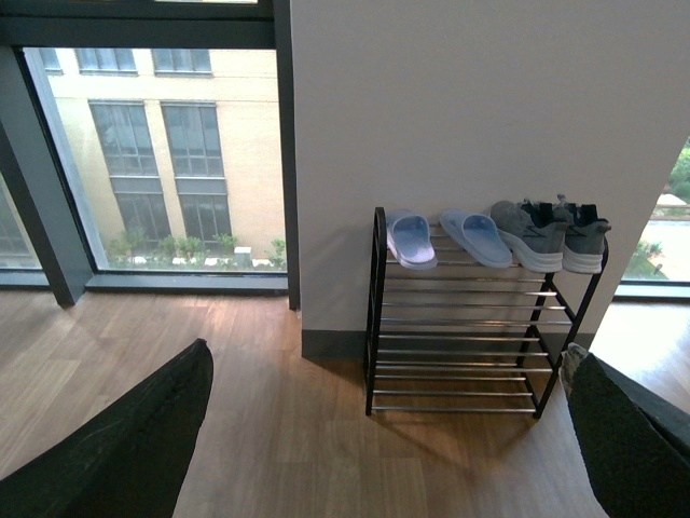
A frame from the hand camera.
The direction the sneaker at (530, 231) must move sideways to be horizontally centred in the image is left.
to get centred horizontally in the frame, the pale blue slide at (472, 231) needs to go left.
